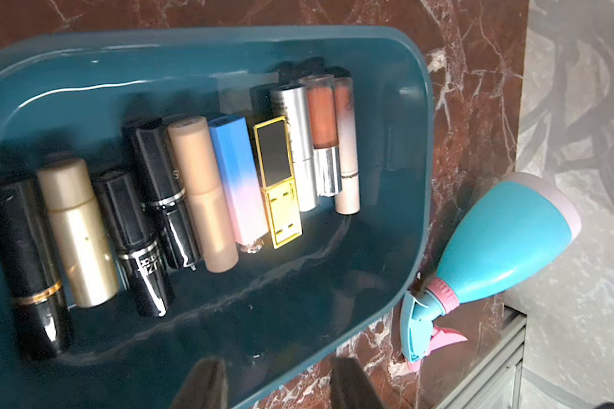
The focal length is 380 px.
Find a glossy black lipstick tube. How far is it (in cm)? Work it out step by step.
Pixel: (146, 132)
Endpoints: (141, 119), (185, 267)
Size in pixels = √((185 − 141)² + (267 − 119)²) = 154 px
Actual size ≈ 7.7 cm
Distance = focal length × actual size ÷ size in pixels = 380 × 7.7 ÷ 154 = 19.0 cm
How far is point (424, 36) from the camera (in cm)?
32.8
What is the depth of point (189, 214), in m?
0.20
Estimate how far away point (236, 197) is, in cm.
21.5
